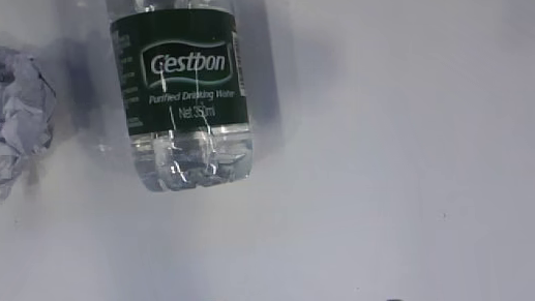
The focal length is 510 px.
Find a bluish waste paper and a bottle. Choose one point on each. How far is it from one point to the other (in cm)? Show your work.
Bluish waste paper: pixel (11, 94), depth: about 24.2 cm
Bottle: pixel (173, 28), depth: about 23.1 cm
Gap across the image: about 8.3 cm
Depth gap = 24.2 - 23.1 = 1.1 cm
Straight-line distance = sqrt(gap across the image^2 + depth gap^2) = sqrt(8.3^2 + 1.1^2) = 8.4 cm
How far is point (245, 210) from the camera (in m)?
0.304
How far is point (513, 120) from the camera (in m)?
0.302
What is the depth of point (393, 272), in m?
0.315
